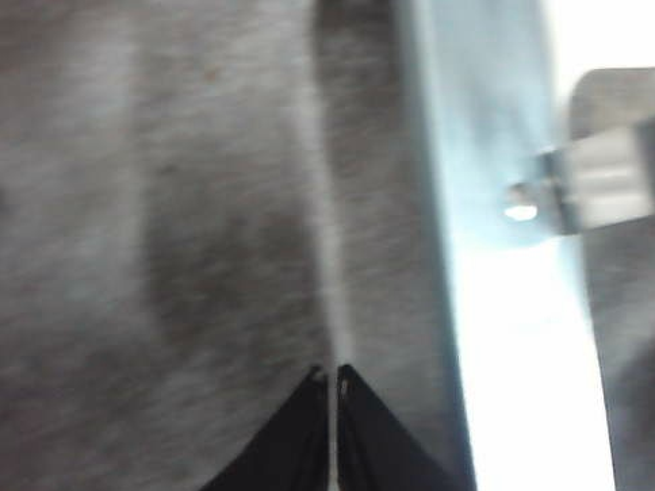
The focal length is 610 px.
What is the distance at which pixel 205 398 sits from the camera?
4.67 inches

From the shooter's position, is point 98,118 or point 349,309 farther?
point 349,309

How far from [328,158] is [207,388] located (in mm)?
54

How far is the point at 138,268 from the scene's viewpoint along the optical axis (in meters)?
0.113

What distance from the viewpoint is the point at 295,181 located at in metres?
0.130

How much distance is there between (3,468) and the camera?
0.332 feet

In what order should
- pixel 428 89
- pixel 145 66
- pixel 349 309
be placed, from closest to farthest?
pixel 428 89 → pixel 145 66 → pixel 349 309

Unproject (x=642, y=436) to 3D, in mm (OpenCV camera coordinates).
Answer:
(86, 52, 169)

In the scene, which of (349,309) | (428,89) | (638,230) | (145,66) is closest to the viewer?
(428,89)

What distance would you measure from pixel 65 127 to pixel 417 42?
6.2 centimetres

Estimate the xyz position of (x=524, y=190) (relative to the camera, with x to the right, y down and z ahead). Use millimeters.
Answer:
(33, -9, 103)

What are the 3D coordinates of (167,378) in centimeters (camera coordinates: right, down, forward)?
(-3.0, 2.5, 11.5)

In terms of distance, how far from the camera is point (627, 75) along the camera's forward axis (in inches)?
7.17

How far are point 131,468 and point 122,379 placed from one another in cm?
1.6

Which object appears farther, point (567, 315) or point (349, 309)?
point (349, 309)

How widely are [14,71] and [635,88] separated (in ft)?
0.547

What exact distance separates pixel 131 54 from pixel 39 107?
1.9cm

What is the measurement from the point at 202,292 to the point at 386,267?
4.4cm

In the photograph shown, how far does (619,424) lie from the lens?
0.167m

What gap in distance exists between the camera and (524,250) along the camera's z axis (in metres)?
0.103

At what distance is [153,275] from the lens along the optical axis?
0.376 feet

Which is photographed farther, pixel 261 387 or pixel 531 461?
pixel 261 387

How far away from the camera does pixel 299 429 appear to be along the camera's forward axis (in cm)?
9.3
